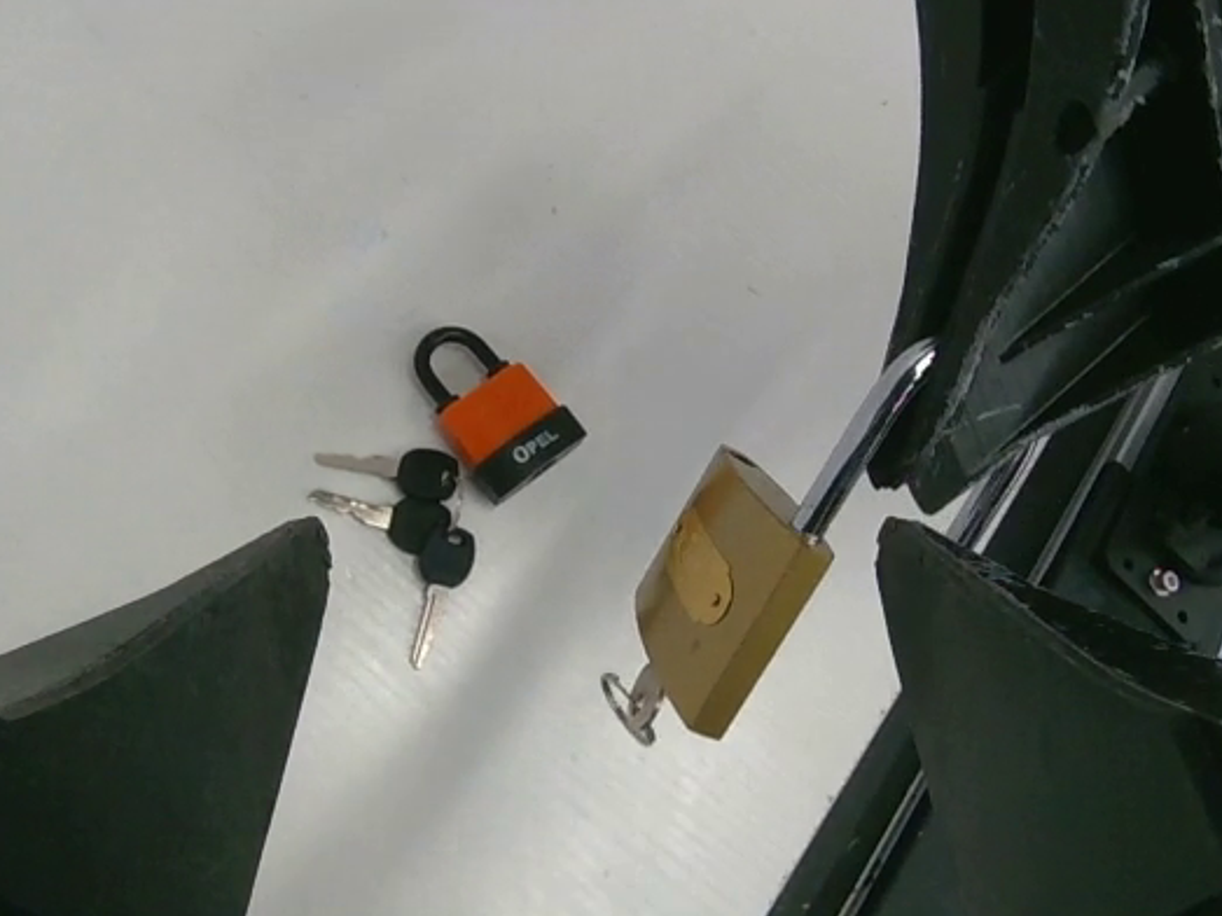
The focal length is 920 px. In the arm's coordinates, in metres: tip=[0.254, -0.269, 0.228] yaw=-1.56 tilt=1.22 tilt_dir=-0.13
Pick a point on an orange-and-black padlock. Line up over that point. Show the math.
Orange-and-black padlock: pixel (503, 417)
Where the gripper would land: (410, 643)
Gap right in the image ~ 0.028 m
Gap up in the image ~ 0.086 m
Image right, in the arm's axes = (cos(yaw), sin(yaw)) = (cos(-1.56), sin(-1.56)) = (0.011, -1.000)
Image up, in the arm's axes = (-sin(yaw), cos(yaw)) = (1.000, 0.011)
Move = gap right * image right + gap up * image up = 0.028 * (0.011, -1.000) + 0.086 * (1.000, 0.011) = (0.086, -0.027) m
Goal = tip + move = (0.254, -0.269) + (0.086, -0.027) = (0.340, -0.296) m
Length of the move = sqrt(0.086**2 + (-0.027)**2) = 0.090 m
Lined up to begin with (within 0.02 m)? 0.090 >= 0.02, so no
